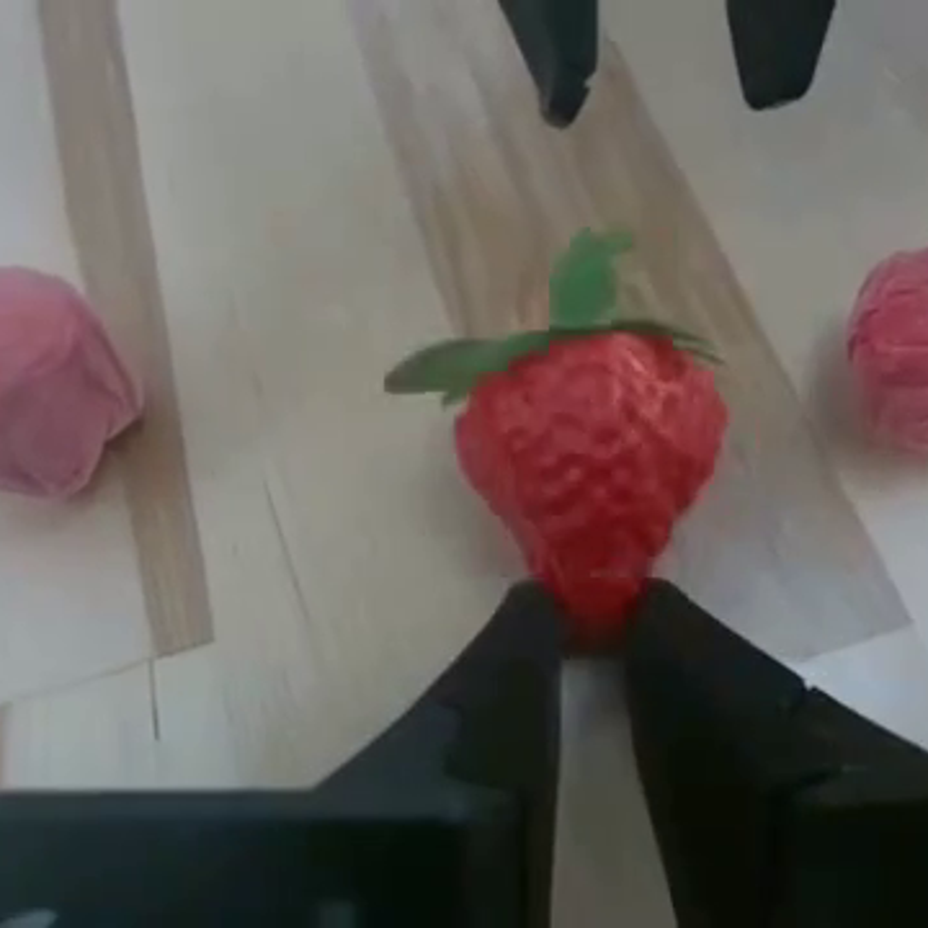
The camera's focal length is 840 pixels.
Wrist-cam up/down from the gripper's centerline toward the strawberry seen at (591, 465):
up
